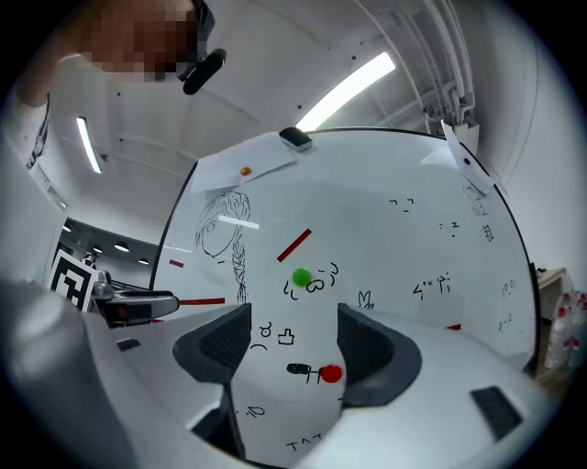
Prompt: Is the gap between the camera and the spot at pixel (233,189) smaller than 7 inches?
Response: nope

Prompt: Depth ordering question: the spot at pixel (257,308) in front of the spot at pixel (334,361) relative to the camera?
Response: nope

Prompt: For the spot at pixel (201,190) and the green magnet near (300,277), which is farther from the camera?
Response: the spot at pixel (201,190)

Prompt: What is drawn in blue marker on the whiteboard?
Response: The drawings on the whiteboard are in black, not blue.

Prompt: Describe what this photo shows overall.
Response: A gripper with two dark fingertips faces a whiteboard covered in black marker drawings and writing, with a few coloured pieces and sheets of paper on it. The room has a white ceiling with bright strip lights and pipes. A person's blurred face is at the top left.

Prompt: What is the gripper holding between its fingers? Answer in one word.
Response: Nothing

